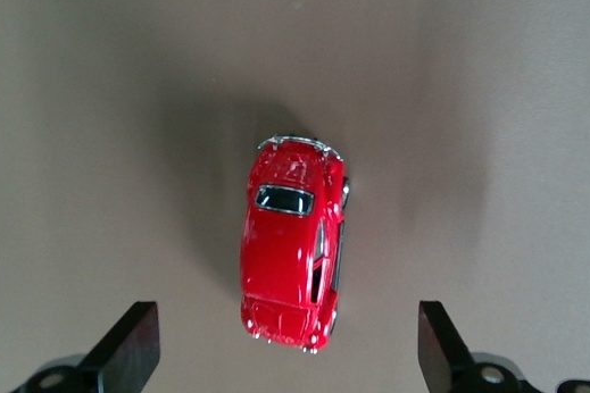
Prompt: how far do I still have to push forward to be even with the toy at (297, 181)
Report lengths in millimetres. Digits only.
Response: 34

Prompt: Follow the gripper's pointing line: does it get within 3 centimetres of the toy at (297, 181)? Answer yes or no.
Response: No.

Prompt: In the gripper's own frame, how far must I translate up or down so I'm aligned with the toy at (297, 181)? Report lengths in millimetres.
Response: up: 43

